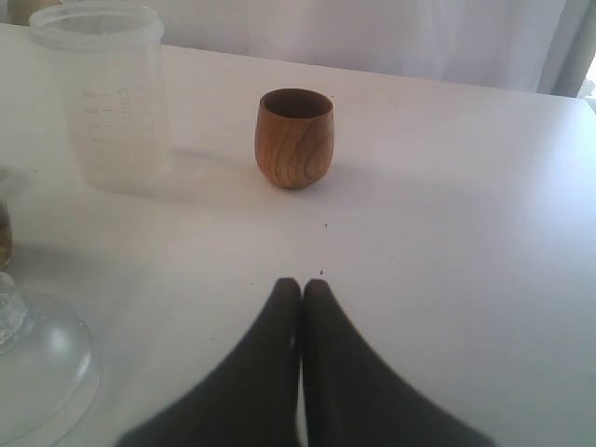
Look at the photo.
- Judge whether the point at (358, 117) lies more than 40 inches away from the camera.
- No.
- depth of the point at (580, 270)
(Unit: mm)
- 372 millimetres.
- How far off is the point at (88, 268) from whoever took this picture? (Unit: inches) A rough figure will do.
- 14 inches.
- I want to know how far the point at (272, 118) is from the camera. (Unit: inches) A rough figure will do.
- 16 inches.
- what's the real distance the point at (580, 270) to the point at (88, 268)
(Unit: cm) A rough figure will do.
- 38 centimetres.
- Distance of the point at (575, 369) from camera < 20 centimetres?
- No.
